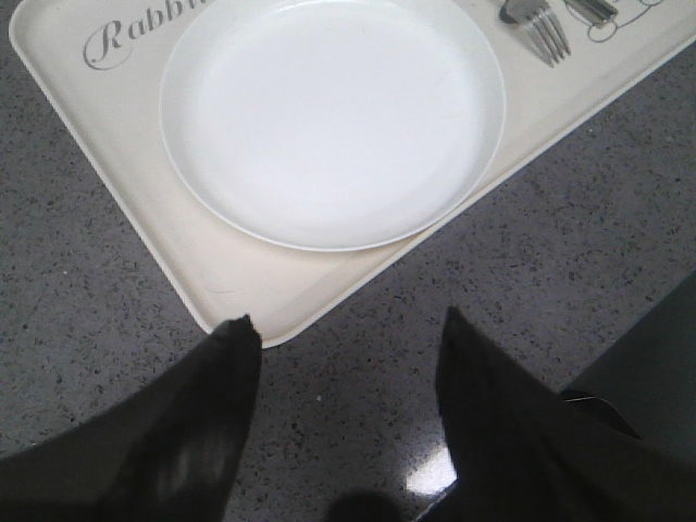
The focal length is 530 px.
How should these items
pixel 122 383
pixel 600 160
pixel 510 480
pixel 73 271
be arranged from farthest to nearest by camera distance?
pixel 600 160, pixel 73 271, pixel 122 383, pixel 510 480

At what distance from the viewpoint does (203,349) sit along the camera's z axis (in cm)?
10.1

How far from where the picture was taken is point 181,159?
11.16 inches

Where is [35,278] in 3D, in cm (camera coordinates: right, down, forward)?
(-16.0, 2.1, 27.4)

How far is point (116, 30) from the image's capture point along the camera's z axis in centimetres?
33.4

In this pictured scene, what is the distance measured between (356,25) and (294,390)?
0.724 feet

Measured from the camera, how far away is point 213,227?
0.283m

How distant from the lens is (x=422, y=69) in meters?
0.318

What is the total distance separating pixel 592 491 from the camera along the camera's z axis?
0.064 m

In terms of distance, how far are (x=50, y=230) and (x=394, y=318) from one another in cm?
18.6

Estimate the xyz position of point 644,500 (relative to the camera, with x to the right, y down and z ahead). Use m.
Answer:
(0.033, 0.030, 0.061)

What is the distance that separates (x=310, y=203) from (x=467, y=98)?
0.360 feet

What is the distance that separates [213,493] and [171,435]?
0.024 metres

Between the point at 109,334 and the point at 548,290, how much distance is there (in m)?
0.220

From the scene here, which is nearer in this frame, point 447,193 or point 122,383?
point 122,383

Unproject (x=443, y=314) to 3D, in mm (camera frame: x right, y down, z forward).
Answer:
(47, 39, 266)

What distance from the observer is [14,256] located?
278mm

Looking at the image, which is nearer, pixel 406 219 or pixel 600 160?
pixel 406 219

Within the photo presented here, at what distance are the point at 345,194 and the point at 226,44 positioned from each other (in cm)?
12.1

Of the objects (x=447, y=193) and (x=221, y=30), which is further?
(x=221, y=30)

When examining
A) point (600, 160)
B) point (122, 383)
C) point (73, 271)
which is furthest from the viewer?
point (600, 160)

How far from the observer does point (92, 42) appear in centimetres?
33.1

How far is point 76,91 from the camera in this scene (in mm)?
317
